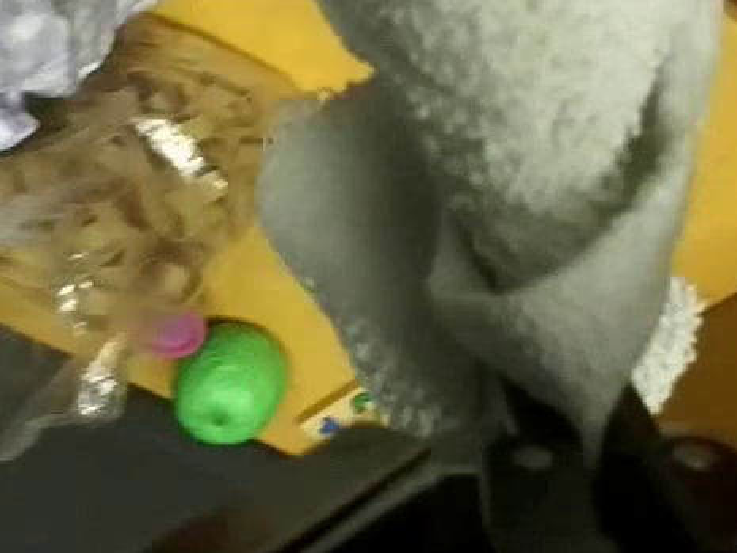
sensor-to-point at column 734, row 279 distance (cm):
75
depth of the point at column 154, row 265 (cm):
57
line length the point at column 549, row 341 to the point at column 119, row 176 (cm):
45
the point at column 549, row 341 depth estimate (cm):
14
